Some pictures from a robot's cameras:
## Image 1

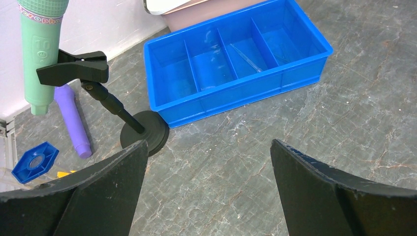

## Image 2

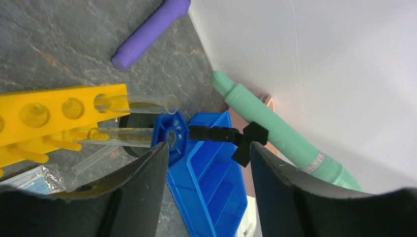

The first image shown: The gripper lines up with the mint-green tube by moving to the left.
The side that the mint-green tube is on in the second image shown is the right.
